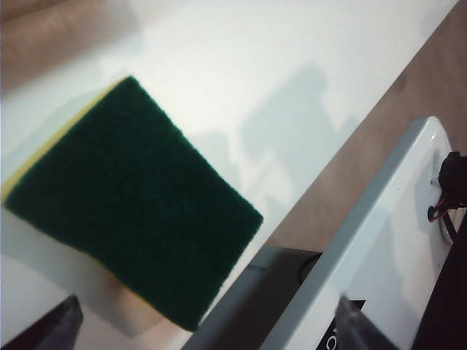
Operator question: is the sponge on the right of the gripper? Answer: no
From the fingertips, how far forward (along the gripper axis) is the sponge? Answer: For the fingertips to be even with the sponge, the arm must advance 5.0 cm.
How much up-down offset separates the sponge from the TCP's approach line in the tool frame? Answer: In the gripper's frame, the sponge sits relative to its pointing line, up or down, at 1.0 cm up.
